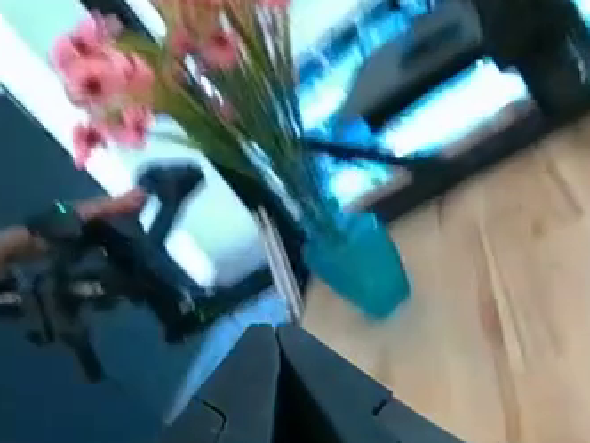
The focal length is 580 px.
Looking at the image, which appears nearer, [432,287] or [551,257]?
[551,257]

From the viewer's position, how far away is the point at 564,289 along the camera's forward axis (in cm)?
46.3

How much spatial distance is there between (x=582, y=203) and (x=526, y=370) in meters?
0.20

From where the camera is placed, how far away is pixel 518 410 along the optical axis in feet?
1.28

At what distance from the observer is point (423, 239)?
2.215 ft

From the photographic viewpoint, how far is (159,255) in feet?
2.96

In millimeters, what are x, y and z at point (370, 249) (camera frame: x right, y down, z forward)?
(69, 27, 554)

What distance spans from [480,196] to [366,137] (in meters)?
0.47

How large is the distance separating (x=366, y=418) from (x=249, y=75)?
1.362 feet

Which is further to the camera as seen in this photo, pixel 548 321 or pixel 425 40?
pixel 425 40

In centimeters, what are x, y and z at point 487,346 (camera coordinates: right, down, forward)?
(14.7, 9.7, 46.1)

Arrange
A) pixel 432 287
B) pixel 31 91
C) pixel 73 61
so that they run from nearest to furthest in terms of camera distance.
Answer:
pixel 73 61 → pixel 432 287 → pixel 31 91

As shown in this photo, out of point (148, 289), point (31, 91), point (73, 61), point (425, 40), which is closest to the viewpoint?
point (73, 61)

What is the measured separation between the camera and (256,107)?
473mm

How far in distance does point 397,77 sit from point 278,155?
67.2 cm

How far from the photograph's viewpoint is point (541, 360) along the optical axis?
415mm

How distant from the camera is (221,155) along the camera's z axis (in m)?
0.48

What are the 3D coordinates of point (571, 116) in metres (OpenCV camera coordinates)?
(0.300, -0.114, 0.680)

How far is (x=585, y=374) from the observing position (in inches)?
15.08

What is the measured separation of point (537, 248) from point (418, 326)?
0.400 feet

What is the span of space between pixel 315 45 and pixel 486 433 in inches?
112.87

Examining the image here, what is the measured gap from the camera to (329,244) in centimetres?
55.6

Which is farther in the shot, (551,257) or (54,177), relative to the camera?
(54,177)
